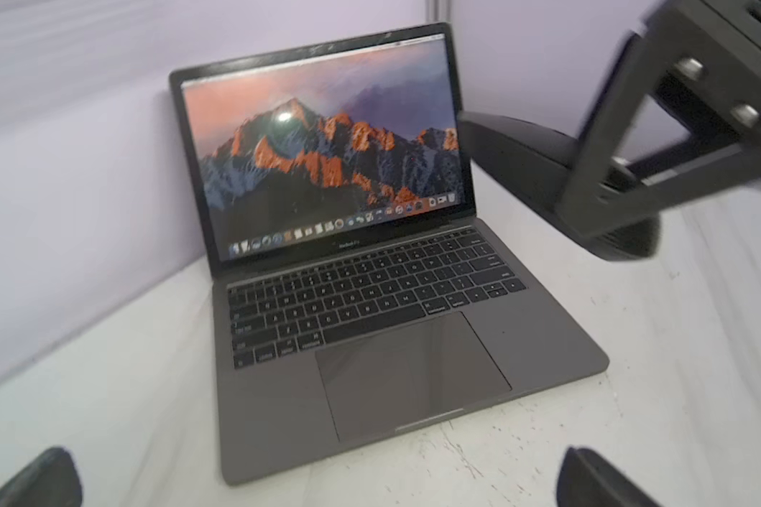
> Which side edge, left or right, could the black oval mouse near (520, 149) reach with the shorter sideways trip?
Right
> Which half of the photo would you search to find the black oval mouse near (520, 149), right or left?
Right
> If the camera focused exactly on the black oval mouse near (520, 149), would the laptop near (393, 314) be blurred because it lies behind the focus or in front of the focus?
Behind the focus
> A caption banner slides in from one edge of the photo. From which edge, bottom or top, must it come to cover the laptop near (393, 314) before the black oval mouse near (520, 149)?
Bottom
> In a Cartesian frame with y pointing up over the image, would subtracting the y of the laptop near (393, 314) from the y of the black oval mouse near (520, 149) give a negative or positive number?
Positive
